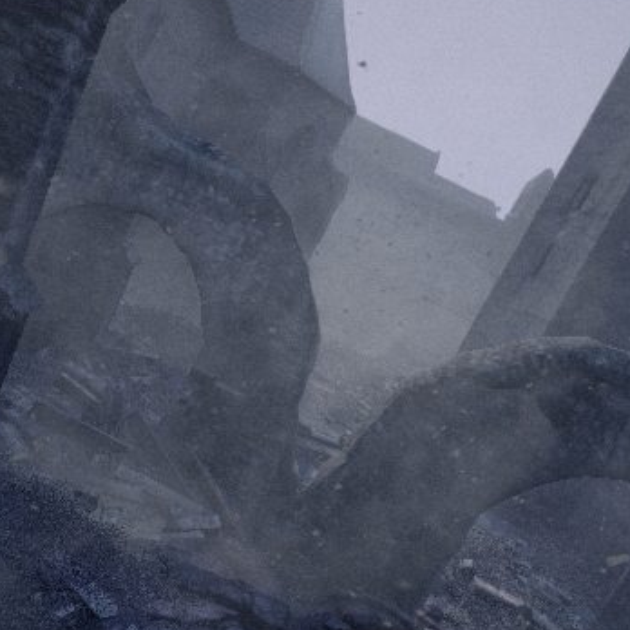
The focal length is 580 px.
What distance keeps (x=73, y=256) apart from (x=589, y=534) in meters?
11.2

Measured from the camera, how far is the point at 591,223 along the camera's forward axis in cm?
1272

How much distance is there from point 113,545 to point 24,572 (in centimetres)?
78

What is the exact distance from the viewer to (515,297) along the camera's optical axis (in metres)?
14.3

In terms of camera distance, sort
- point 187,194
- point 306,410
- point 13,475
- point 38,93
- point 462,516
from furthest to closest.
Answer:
point 306,410, point 187,194, point 462,516, point 13,475, point 38,93

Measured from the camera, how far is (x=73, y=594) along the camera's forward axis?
478 cm

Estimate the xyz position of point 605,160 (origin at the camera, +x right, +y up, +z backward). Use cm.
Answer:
(617, 340, -1338)

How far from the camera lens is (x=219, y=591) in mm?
5493

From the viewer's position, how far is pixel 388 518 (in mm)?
6477

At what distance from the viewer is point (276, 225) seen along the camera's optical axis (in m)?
7.05

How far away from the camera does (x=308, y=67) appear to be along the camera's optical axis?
16896 millimetres

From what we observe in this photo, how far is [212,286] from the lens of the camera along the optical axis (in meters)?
7.14

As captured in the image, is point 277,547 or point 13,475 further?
point 277,547

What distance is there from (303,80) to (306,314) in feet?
38.7

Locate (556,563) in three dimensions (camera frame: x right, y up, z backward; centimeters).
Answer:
(411, -432, -1098)

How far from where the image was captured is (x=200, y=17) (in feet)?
41.5

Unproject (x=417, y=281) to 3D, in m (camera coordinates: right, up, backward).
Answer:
(5.41, 1.95, -33.12)

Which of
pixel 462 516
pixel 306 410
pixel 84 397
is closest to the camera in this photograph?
pixel 462 516

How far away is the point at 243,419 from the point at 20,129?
14.6ft

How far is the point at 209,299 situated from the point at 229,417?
5.02 ft

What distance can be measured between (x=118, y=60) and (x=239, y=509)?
6494mm

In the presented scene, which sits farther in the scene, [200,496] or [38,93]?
[200,496]

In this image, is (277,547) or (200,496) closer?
(277,547)
